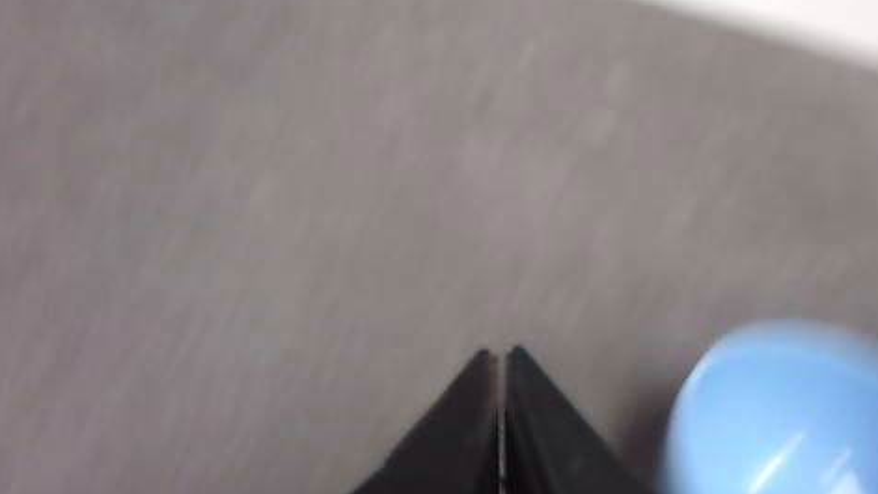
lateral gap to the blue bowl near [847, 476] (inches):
right by 5.0
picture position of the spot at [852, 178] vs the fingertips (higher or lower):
higher
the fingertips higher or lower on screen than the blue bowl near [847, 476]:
higher
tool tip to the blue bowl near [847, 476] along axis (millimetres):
151
